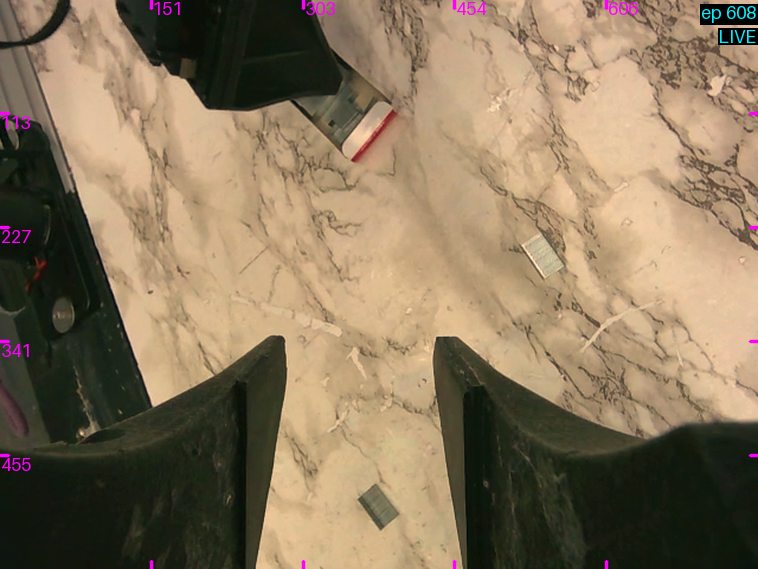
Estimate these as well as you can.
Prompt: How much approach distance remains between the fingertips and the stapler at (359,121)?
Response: Approximately 0.170m

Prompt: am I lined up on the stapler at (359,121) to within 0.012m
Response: No

